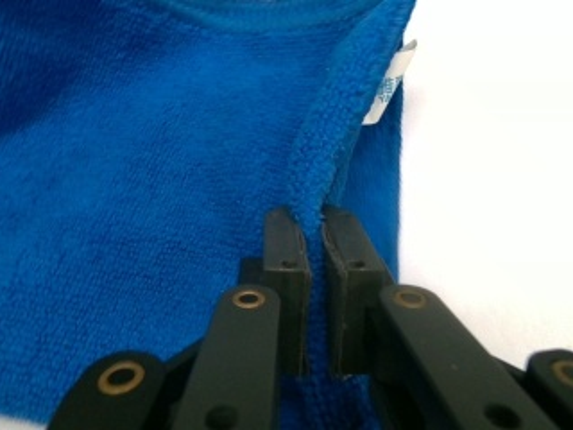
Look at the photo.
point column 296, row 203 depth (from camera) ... 10.0 cm
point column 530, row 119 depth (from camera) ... 15.4 cm
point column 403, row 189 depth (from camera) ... 13.8 cm
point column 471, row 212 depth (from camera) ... 13.8 cm
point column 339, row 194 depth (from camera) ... 11.4 cm
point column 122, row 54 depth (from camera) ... 14.3 cm
